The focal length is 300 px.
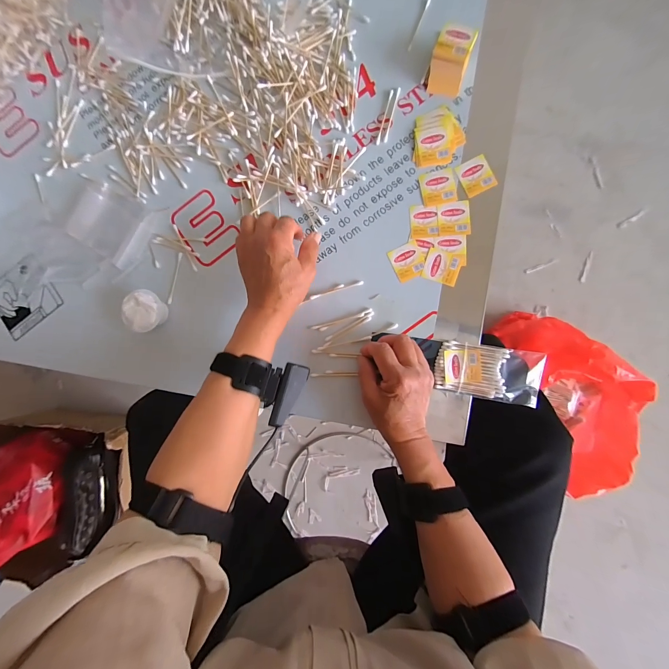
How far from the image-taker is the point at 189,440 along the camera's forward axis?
0.25 meters

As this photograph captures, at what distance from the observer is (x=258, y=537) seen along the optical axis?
37.3cm

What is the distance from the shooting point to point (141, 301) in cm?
37.0

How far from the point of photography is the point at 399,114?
0.38m

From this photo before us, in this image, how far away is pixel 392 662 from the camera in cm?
21.0

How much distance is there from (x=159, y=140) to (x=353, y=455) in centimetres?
78.9

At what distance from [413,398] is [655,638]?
1.09m

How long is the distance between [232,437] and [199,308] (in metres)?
0.21

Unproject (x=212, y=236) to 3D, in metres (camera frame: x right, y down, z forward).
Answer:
(-0.166, -0.133, 0.404)

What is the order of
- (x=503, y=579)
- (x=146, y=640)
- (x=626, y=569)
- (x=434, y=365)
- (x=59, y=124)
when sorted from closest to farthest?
(x=146, y=640), (x=503, y=579), (x=434, y=365), (x=59, y=124), (x=626, y=569)

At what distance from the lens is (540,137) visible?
0.88m

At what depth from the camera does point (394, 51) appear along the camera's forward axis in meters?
0.38

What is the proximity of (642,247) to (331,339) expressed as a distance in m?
0.93

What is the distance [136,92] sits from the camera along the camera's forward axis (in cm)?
41.2

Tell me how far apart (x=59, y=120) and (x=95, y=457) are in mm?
714

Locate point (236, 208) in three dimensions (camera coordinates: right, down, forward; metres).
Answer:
(-0.132, -0.170, 0.401)

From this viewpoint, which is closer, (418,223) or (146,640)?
(146,640)

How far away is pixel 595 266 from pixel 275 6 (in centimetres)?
89.4

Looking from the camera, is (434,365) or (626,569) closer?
(434,365)

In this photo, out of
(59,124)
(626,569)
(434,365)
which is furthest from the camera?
(626,569)

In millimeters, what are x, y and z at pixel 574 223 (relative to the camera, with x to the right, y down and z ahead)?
(633, -294, 783)

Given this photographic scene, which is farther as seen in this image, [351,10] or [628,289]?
[628,289]

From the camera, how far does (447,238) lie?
374 millimetres
